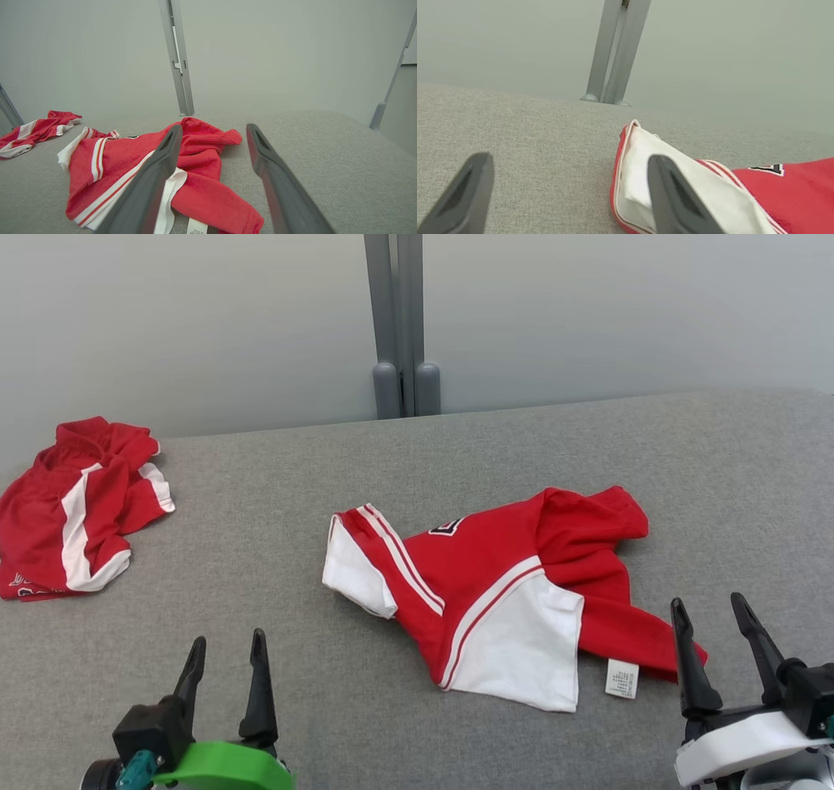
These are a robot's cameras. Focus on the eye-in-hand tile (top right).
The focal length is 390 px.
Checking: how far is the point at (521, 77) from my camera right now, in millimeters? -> 743 millimeters, roughly.
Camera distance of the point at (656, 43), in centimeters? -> Roughly 76.1 centimeters.
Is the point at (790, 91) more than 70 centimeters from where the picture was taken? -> Yes
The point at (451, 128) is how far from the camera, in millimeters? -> It's 325 millimeters away.
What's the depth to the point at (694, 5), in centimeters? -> The point at (694, 5) sits about 74.4 centimeters away.
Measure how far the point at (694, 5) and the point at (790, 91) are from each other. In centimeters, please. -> Approximately 29.6 centimeters.
